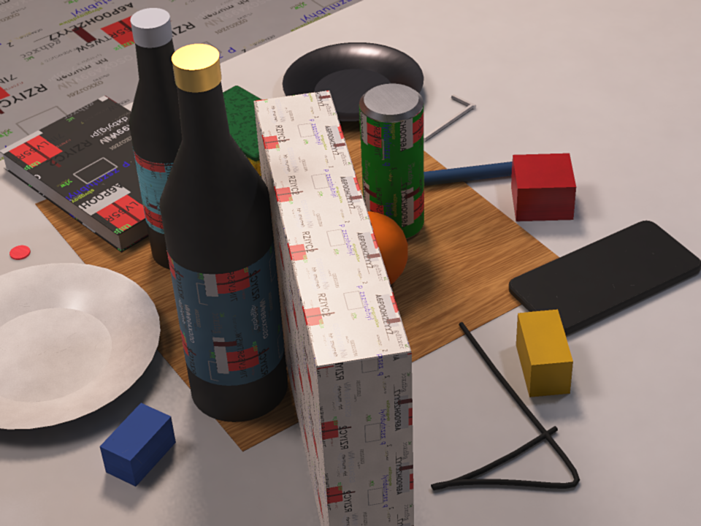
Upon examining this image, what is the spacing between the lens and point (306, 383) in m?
0.882

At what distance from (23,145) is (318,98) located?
41.4cm

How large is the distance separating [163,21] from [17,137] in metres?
1.574

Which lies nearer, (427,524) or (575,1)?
(427,524)

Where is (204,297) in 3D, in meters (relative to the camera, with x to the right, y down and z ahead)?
(-0.102, 0.024, 0.952)

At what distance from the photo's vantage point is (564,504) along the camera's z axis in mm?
963

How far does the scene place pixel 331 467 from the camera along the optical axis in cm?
83.6

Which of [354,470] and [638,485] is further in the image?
[638,485]

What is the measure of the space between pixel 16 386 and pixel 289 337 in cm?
23.5

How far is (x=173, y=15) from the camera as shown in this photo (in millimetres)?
2845

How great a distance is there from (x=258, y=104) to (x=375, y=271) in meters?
0.202

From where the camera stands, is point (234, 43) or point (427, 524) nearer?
point (427, 524)

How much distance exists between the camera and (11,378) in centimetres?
107.3

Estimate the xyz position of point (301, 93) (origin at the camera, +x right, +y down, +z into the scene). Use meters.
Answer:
(-0.049, -0.168, 1.347)

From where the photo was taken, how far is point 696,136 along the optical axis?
1286 millimetres

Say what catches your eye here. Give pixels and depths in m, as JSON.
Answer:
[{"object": "box", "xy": [337, 318], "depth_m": 0.807}, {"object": "hex key", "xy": [453, 118], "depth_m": 1.317}]

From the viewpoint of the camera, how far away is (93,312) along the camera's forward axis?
1126 mm

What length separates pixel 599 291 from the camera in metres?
1.116
